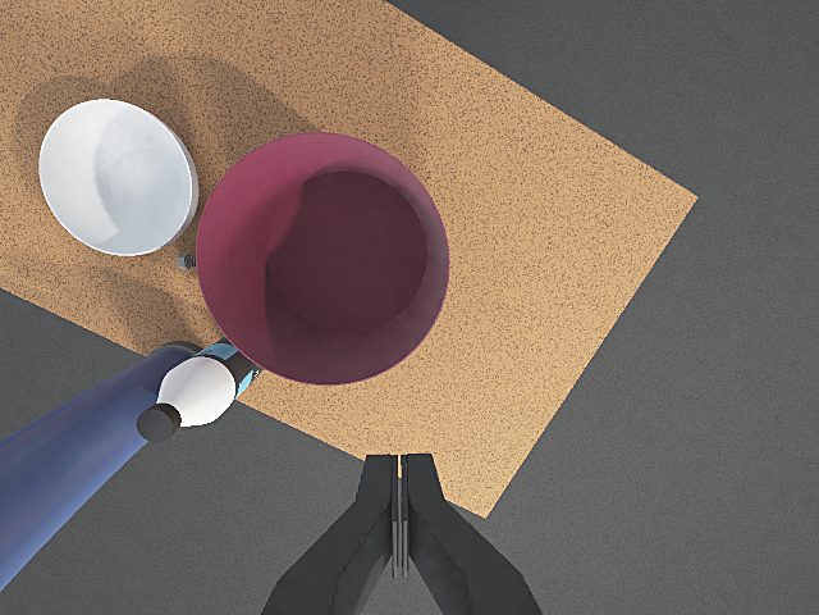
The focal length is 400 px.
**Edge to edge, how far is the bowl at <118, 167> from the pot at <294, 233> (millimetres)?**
68 millimeters

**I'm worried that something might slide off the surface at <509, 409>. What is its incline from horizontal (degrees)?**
0°

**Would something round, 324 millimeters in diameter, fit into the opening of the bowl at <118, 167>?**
no

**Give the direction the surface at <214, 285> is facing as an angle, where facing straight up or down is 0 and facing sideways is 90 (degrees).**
87°

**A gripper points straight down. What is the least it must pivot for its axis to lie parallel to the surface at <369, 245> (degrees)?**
90°

